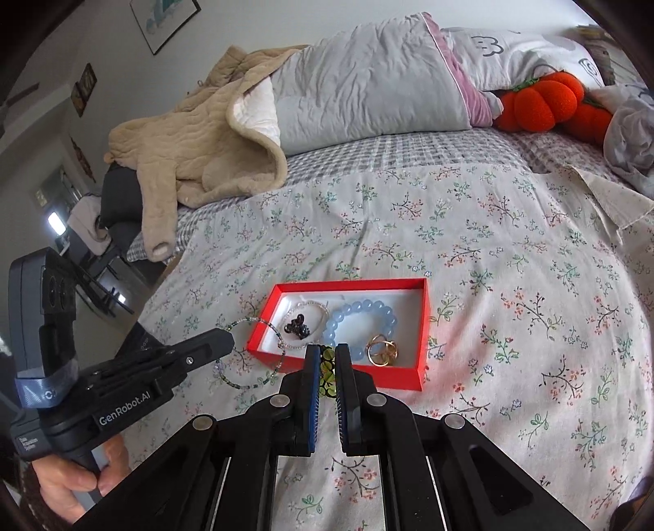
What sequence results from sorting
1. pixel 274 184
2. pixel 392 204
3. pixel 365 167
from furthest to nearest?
1. pixel 274 184
2. pixel 365 167
3. pixel 392 204

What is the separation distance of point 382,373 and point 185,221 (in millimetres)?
899

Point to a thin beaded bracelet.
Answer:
[262, 355]

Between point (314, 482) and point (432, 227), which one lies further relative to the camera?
point (432, 227)

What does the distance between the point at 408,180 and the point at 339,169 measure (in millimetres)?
171

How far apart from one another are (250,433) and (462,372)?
0.210 metres

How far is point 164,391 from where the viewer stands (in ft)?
0.328

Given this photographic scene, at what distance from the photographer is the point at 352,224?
0.432 m

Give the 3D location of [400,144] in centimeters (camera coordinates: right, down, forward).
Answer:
(18.4, -36.5, 55.1)

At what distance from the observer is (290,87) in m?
0.634

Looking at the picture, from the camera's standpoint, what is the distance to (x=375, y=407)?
74 mm

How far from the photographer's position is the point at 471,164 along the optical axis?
368 millimetres

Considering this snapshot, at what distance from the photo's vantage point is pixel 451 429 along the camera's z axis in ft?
0.201

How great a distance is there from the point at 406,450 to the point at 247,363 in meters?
0.287

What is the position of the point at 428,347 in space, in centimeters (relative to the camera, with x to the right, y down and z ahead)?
(10.3, 6.1, 23.8)

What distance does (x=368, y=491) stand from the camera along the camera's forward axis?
162 millimetres

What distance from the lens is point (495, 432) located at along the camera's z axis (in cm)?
15.5

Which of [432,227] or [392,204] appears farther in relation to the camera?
[392,204]
